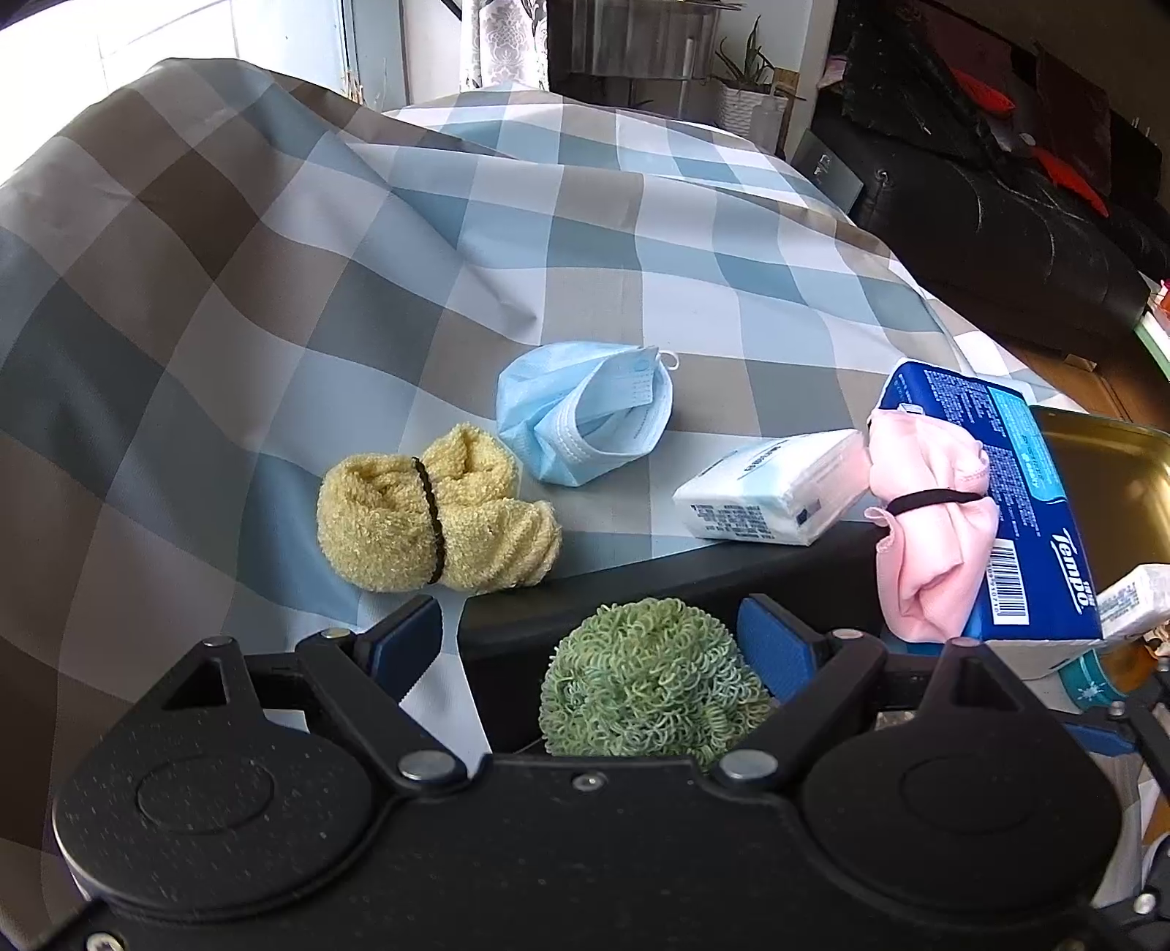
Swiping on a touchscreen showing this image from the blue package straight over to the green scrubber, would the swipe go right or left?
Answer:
Left.
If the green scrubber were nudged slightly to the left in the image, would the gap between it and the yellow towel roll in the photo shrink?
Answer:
Yes.
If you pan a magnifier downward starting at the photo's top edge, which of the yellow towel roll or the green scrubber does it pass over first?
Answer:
The yellow towel roll.
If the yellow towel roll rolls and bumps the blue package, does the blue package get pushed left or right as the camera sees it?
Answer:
Right.
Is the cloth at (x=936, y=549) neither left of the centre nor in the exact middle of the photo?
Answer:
Yes.
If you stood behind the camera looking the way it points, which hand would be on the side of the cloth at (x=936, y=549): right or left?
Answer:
Right.
